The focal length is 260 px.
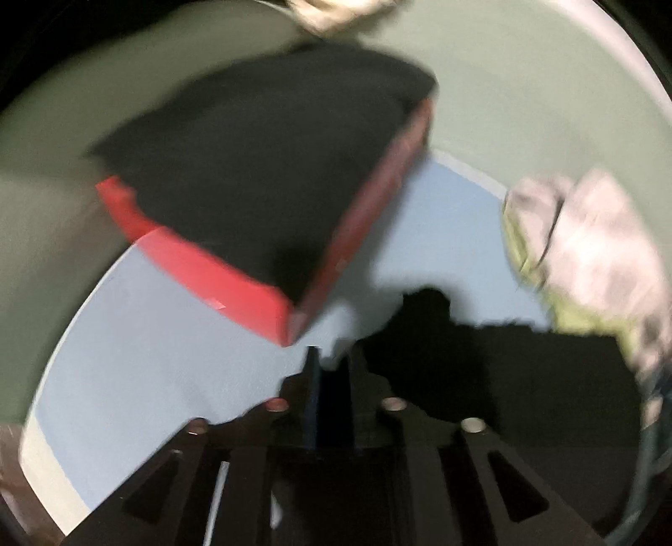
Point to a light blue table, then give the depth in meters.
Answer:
(139, 378), 0.142 meters

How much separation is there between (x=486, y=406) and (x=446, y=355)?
0.153 feet

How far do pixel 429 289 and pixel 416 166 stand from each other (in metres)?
0.20

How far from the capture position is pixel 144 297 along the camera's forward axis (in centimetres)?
17.6

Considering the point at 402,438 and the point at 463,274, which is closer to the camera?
the point at 402,438

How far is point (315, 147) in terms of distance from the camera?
0.11 metres

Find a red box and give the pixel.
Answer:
(219, 286)

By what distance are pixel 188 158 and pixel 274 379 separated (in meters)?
0.14

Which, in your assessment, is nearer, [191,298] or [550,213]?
[191,298]

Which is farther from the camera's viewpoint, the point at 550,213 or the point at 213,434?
the point at 550,213

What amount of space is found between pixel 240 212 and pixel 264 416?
0.238 ft

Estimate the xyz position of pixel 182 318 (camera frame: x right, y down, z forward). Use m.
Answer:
(-0.112, 0.024, 0.172)

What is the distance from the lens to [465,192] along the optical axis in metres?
0.30

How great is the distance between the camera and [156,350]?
0.509 feet

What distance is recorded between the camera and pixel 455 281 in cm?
21.4

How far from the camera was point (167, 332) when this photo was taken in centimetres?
16.4

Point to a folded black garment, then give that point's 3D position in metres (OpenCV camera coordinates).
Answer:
[269,160], at (-0.027, -0.054, 0.101)

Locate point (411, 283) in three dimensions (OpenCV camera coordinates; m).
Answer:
(0.065, -0.002, 0.208)

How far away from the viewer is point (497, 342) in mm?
172

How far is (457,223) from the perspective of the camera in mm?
258
